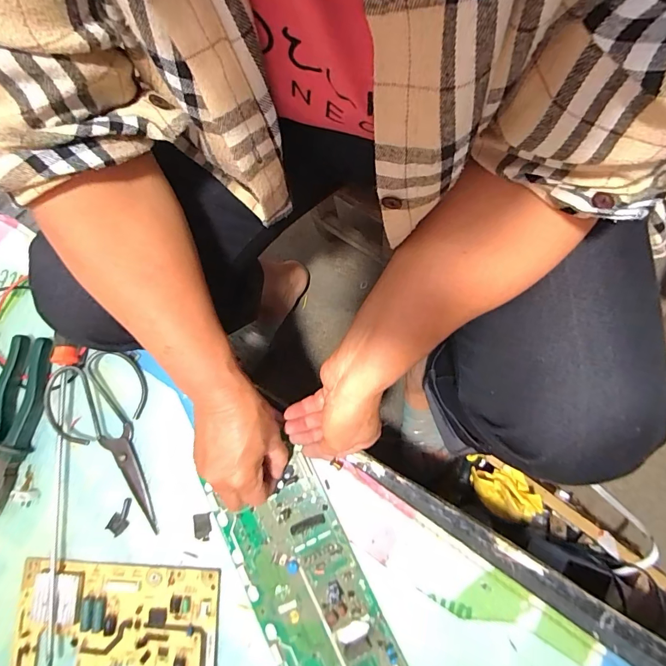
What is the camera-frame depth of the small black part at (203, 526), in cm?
40.7
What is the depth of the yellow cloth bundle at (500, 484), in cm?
54.4
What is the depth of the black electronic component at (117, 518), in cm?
41.8
